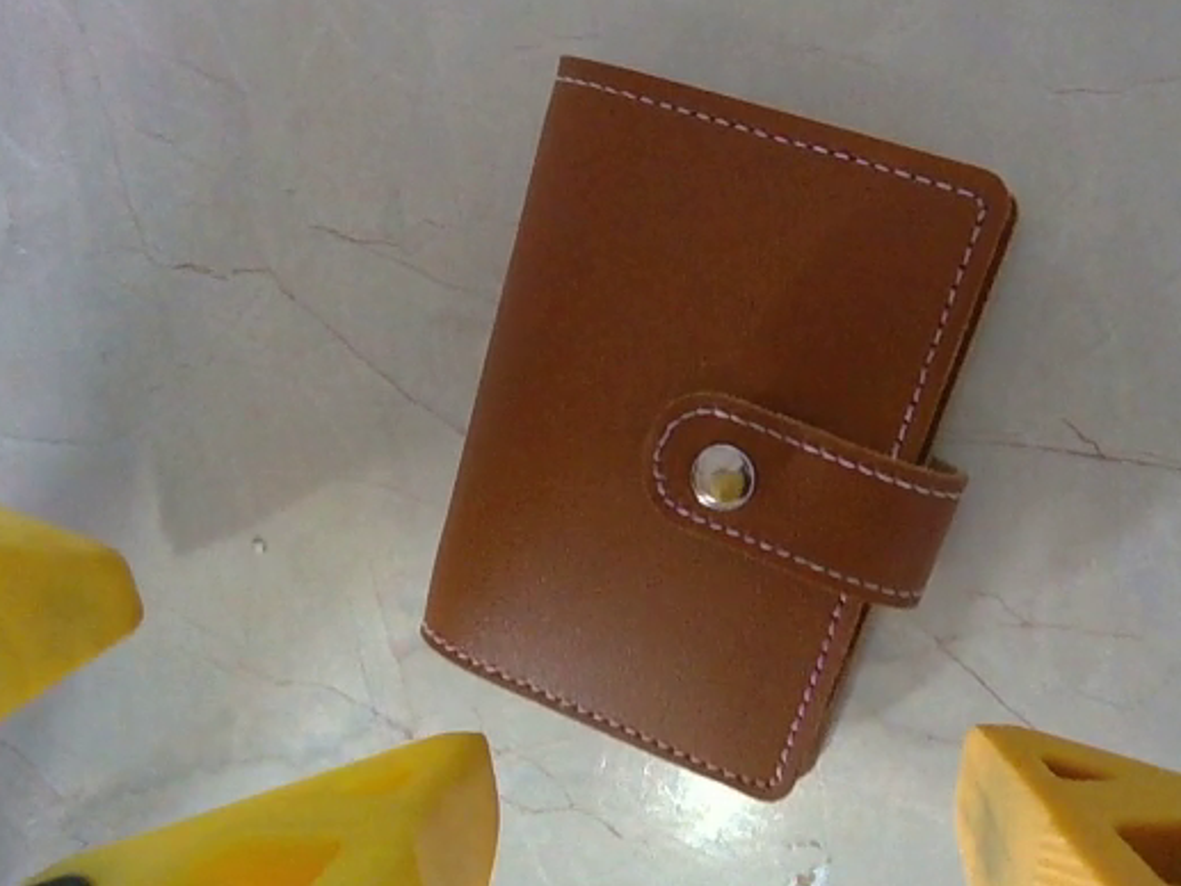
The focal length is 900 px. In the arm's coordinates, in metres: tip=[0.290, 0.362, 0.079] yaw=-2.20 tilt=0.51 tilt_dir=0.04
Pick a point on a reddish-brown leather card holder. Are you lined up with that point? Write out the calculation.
Reddish-brown leather card holder: pixel (748, 284)
Where the gripper would land: (827, 645)
Offset right in the image ≈ -0.011 m
Offset up in the image ≈ 0.055 m
Image right, in the arm's axes = (cos(yaw), sin(yaw)) = (cos(-2.20), sin(-2.20)) = (-0.589, -0.808)
Image up, in the arm's axes = (-sin(yaw), cos(yaw)) = (0.808, -0.589)
Move = offset right * image right + offset up * image up = -0.011 * (-0.589, -0.808) + 0.055 * (0.808, -0.589) = (0.051, -0.024) m
New position = tip + move = (0.290, 0.362) + (0.051, -0.024) = (0.341, 0.338) m
Distance to move = sqrt(0.051^2 + (-0.024)^2) = 0.056 m
Lined up (within 0.02 m)? 0.056 >= 0.02, so no
